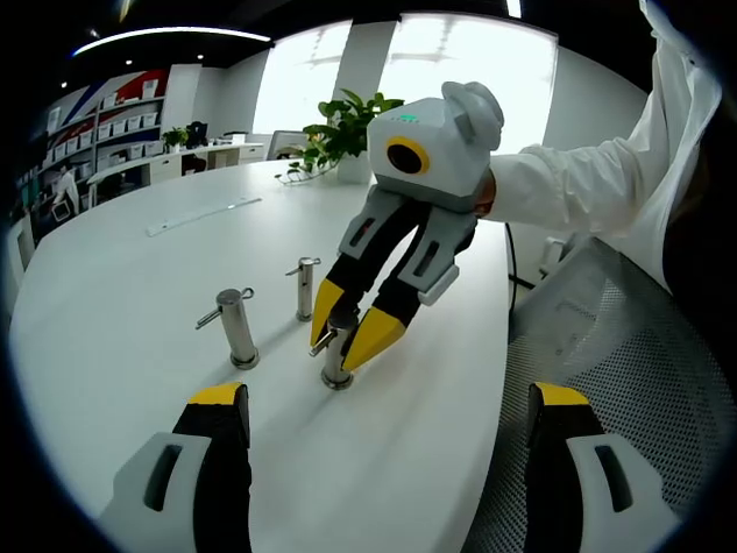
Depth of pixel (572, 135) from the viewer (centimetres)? From where the picture was taken, pixel (572, 135) is about 140.9 centimetres away.
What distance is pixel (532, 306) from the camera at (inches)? The z-distance from the camera to pixel (532, 306) is 10.8 inches.
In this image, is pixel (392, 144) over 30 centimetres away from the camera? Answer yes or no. no
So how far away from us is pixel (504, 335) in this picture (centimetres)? The depth of pixel (504, 335) is 26.3 centimetres.
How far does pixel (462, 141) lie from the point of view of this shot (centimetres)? The camera is separated from pixel (462, 141) by 11.5 centimetres.
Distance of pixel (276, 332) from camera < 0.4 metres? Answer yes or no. yes
